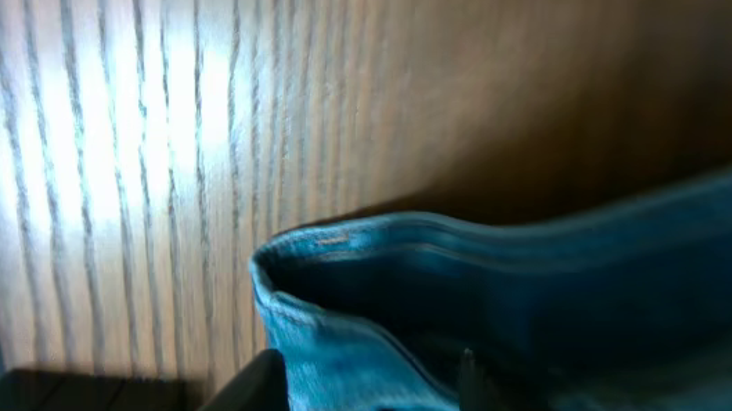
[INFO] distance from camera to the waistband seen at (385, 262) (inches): 5.0
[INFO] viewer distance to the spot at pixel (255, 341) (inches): 5.8
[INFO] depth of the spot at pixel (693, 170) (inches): 5.1
